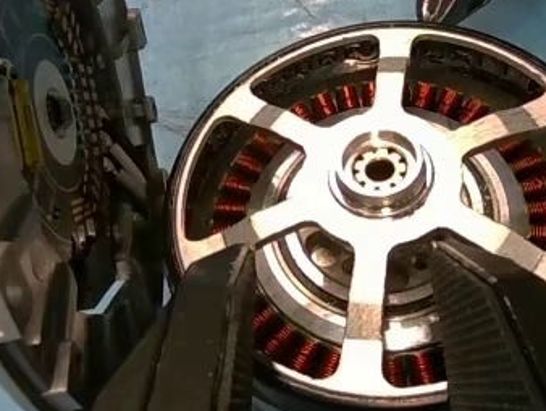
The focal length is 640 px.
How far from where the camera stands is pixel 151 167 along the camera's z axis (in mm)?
131

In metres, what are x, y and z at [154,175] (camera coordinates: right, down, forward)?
(-0.024, -0.006, 0.132)

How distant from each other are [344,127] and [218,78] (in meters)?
0.08

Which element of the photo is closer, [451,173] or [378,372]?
[378,372]

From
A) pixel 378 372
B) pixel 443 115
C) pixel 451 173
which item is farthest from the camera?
pixel 443 115

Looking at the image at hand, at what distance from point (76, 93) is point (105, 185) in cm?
1.7

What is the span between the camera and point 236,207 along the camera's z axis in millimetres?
140

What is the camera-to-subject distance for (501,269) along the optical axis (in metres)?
0.09

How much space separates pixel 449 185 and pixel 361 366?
41mm

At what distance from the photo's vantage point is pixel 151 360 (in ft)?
0.26

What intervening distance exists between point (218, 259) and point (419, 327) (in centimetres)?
4.5

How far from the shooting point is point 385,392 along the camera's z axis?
0.10 metres

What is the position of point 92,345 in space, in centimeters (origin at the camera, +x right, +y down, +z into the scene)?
(-2.4, 1.9, 8.4)

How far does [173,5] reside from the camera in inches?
8.88

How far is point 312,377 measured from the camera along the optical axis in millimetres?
109

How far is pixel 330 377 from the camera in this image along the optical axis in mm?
105

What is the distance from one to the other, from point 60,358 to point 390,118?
0.09m

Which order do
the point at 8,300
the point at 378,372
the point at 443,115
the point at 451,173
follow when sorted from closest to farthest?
the point at 8,300
the point at 378,372
the point at 451,173
the point at 443,115

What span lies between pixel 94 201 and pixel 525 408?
0.07 metres

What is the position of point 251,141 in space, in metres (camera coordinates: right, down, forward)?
(-0.005, -0.014, 0.141)

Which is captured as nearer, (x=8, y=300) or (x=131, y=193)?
(x=8, y=300)

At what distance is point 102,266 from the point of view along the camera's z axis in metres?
0.10

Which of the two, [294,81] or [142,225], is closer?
[142,225]
